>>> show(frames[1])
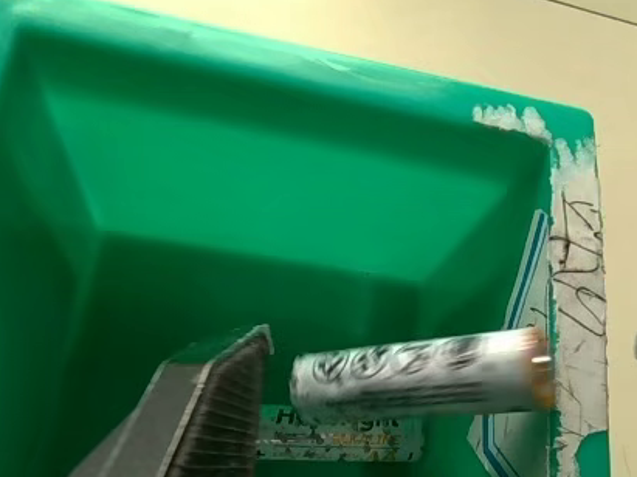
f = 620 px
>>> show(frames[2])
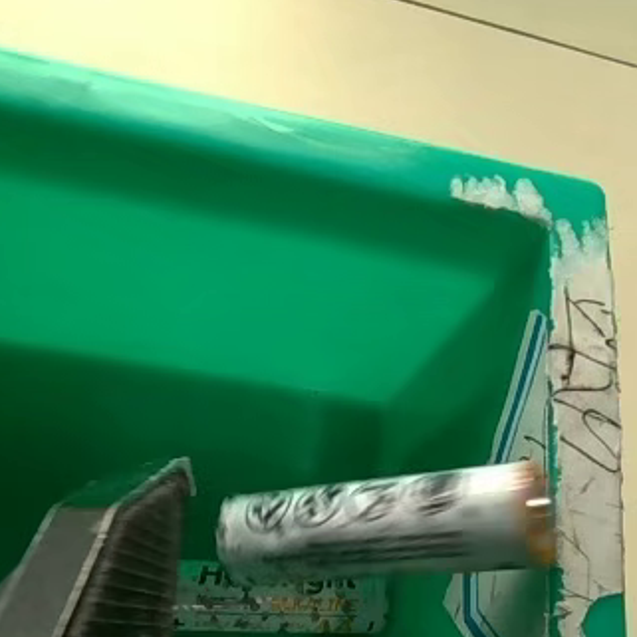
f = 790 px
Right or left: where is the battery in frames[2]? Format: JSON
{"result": "right"}
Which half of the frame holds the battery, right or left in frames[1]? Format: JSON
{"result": "right"}
